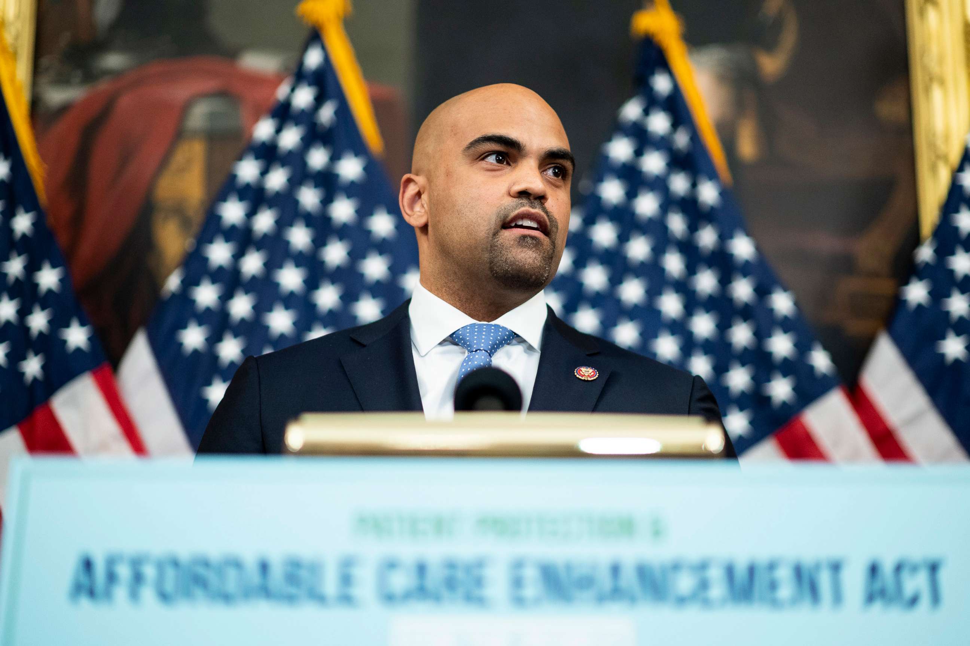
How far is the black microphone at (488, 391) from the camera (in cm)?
129.3
